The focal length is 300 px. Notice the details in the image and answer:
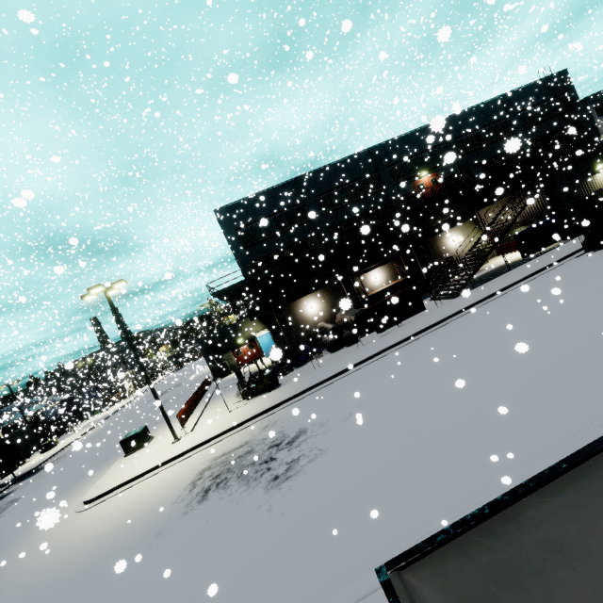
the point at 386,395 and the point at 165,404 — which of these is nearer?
the point at 386,395

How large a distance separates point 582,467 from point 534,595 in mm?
742

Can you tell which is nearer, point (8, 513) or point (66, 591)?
point (66, 591)

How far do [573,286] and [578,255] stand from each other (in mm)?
6195

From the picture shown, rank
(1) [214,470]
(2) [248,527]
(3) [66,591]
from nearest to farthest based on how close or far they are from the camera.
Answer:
(2) [248,527], (3) [66,591], (1) [214,470]

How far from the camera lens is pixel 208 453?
14555 millimetres

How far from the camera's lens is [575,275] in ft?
51.7

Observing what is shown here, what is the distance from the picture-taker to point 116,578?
859 cm

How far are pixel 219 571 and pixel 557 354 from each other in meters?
11.4

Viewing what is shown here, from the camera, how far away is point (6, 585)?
36.1 ft

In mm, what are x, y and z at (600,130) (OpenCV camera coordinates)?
(52090, -29777, 52500)

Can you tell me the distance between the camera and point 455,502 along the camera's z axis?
6137 mm

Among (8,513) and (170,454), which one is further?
(8,513)

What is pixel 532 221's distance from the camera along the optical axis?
85.7 feet

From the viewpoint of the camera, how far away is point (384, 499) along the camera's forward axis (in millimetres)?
7027

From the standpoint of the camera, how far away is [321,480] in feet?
28.8

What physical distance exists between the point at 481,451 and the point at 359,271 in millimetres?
22921

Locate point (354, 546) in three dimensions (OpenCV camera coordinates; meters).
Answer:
(1.09, 5.05, 6.20)

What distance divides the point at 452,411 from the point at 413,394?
2.15 metres

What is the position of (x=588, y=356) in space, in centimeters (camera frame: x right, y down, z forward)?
(837, 161, 880)

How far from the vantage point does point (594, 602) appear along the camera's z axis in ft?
3.53

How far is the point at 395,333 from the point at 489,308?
17.8 ft

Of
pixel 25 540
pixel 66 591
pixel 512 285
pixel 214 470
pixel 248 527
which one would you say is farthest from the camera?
pixel 512 285
